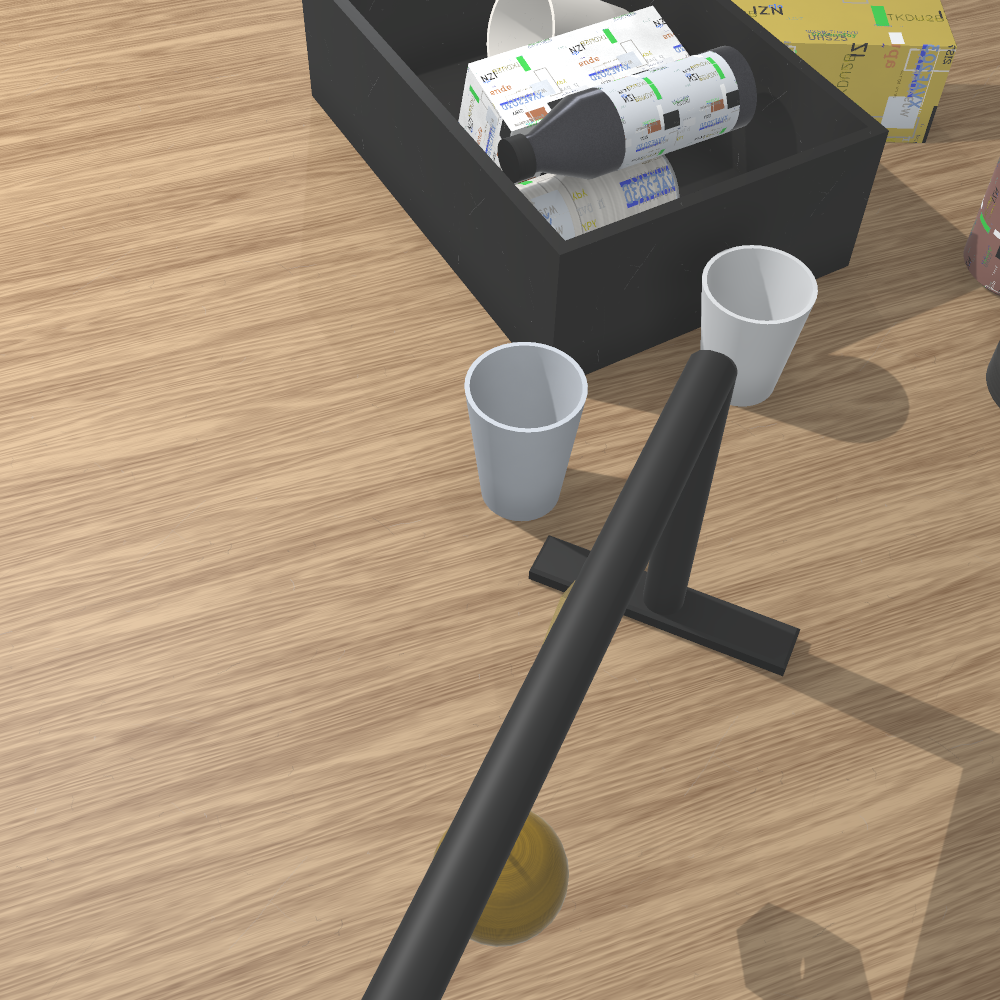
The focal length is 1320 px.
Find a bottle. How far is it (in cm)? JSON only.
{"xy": [636, 118], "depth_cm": 89.4}
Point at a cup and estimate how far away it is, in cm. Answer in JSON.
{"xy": [524, 400], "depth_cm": 81.9}
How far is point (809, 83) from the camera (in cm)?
92.7
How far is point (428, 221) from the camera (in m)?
0.98
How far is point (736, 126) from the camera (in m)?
0.95
